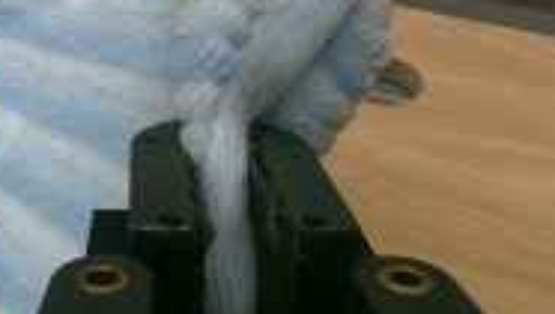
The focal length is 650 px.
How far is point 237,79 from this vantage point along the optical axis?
0.104 meters

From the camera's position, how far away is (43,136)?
15.5cm

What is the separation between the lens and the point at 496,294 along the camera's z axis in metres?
0.300

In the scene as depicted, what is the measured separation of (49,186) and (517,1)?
1.557 m

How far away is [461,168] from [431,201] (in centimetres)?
3.0

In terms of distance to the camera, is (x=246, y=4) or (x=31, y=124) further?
(x=31, y=124)

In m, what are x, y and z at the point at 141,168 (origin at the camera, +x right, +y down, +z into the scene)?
(-0.019, 0.002, 0.089)

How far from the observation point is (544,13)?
1518mm

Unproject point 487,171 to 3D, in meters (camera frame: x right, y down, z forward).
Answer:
(0.104, 0.007, 0.353)

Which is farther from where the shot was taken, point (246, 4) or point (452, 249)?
point (452, 249)

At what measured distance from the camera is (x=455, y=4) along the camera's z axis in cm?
154.0

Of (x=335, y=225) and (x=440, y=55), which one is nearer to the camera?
(x=335, y=225)

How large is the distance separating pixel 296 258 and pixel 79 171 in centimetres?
8.6

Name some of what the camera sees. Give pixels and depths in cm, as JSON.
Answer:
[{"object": "towel", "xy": [19, 76], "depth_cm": 16.4}]

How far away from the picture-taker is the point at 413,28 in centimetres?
44.5

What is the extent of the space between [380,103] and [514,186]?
0.277 ft

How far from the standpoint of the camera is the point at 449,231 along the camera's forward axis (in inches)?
12.72

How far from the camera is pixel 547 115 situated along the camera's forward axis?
38.7cm
